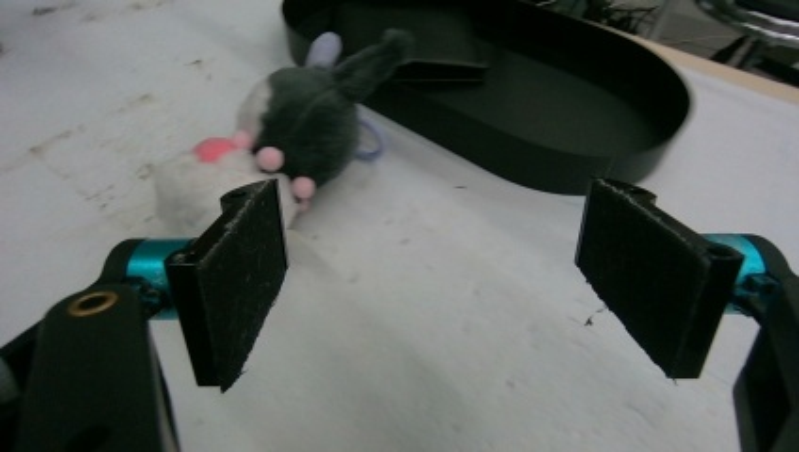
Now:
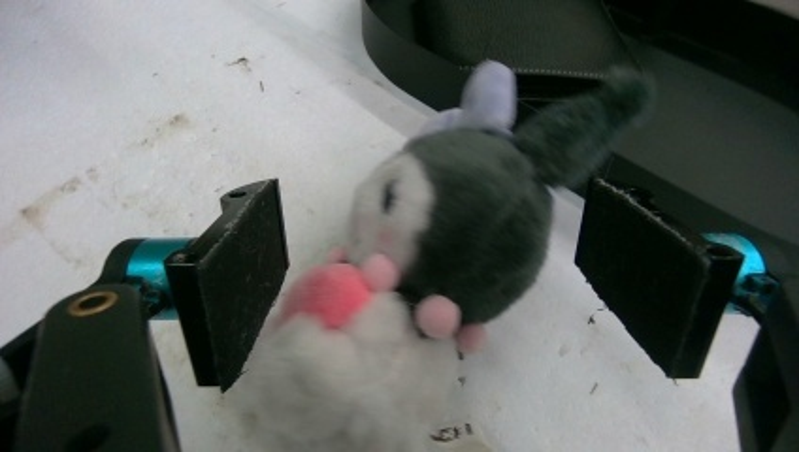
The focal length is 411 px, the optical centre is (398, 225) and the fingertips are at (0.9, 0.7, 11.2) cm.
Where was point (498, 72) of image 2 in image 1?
[329, 36]
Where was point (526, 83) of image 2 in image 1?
[405, 72]
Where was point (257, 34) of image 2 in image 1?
[209, 46]
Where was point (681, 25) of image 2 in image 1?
[524, 32]
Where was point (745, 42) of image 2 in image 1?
[566, 42]
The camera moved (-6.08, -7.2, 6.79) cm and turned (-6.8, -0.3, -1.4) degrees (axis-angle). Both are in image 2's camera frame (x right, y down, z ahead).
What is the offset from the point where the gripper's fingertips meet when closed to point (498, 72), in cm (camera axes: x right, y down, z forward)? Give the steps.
In image 1: (329, 36)
Lens distortion: small
With the camera's turn undone = (329, 36) rotated by (6.8, 0.3, 1.4) degrees = (332, -28)
Shift in x = 332 − 498 = -166 px
Pixels from centre = 332 − 398 = -66 px
Depth = (focal length × move right − pixels from centre × move ahead) ÷ shift = (411 × (-6.08) − (-66) × 6.79) ÷ (-166) = (-2498.88 − (-448.14)) ÷ (-166) = -2050.74 ÷ (-166) = 12.4 cm
Right of the camera = (x − centre x) × depth ÷ focal length = (498 − 398) × 12.4 ÷ 411 = 3.0 cm
Down from the camera = (y − centre y) × depth ÷ focal length = (72 − 225) × 12.4 ÷ 411 = -4.6 cm
From the fingertips = (right, down, depth) − fingertips = (3.0, -4.6, 12.4) − (0.9, 0.7, 11.2) = (2.1, -5.3, 1.2) cm
Would the fingertips close on that exact spot? no
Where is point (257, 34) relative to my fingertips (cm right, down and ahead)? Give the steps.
In image 1: (209, 46)
Lens distortion: small
With the camera's turn undone = (209, 46) rotated by (6.8, 0.3, 1.4) degrees = (205, -20)
Shift in y = -20 − 34 = -54 px
Pixels from centre = -20 − 225 = -245 px
Depth = (focal length × move down − pixels from centre × move ahead) ÷ shift = (411 × (-7.2) − (-245) × 6.79) ÷ (-54) = (-2959.2 − (-1663.55)) ÷ (-54) = -1295.65 ÷ (-54) = 24.0 cm
Right of the camera ≈ -8.4 cm
Down from the camera ≈ -11.3 cm
From the fingertips = (right, down, depth) − fingertips = (-8.4, -11.3, 24.0) − (0.9, 0.7, 11.2) = (-9.3, -12.0, 12.8) cm
Would the fingertips close on that exact spot? no
